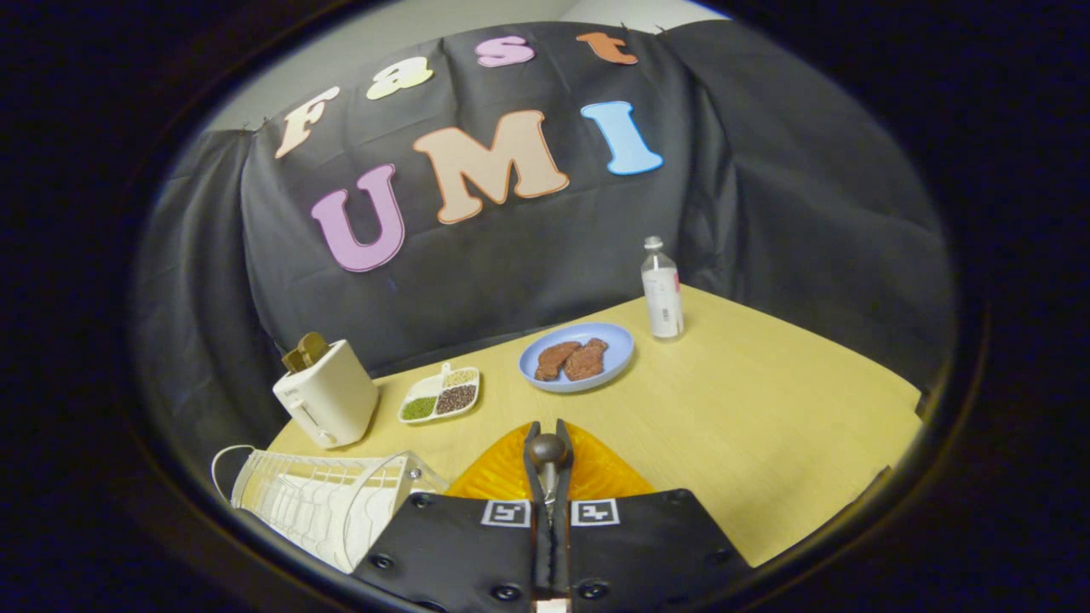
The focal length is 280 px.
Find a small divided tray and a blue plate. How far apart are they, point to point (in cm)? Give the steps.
Small divided tray: pixel (448, 388), depth ≈ 45.2 cm
Blue plate: pixel (576, 333), depth ≈ 52.9 cm
Gap across the image ≈ 25.4 cm
Depth gap = 52.9 − 45.2 = 7.7 cm
Straight-line distance = √(gap across the image² + depth gap²) = √(25.4² + 7.7²) = 26.5 cm
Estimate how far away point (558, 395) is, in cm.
38.3
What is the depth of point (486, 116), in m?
0.537
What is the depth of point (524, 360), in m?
0.468
